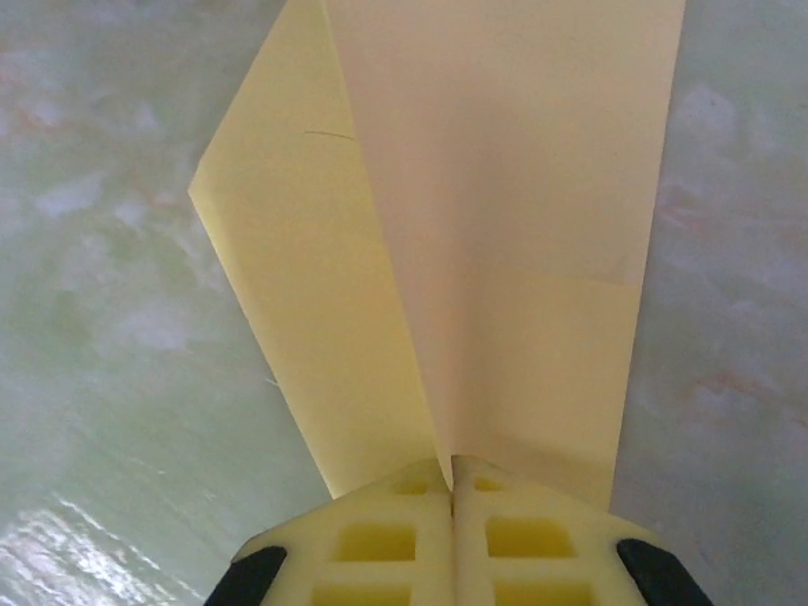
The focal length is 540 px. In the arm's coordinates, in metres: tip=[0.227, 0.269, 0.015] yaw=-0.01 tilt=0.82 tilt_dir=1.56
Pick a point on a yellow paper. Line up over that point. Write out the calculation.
Yellow paper: at (509, 65)
Spot straight below the gripper: (451, 486)
Error right in the picture ~ 0.016 m
Error up in the picture ~ 0.091 m
Picture right, in the arm's axes = (cos(yaw), sin(yaw)) = (cos(-0.01), sin(-0.01)) = (1.000, -0.010)
Picture up, in the arm's axes = (-sin(yaw), cos(yaw)) = (0.010, 1.000)
Move = error right * picture right + error up * picture up = 0.016 * (1.000, -0.010) + 0.091 * (0.010, 1.000) = (0.017, 0.091) m
Target = tip + move = (0.227, 0.269) + (0.017, 0.091) = (0.244, 0.360) m
Length of the move = sqrt(0.017**2 + 0.091**2) = 0.093 m
Lined up already (within 0.02 m)? 0.093 >= 0.02, so no
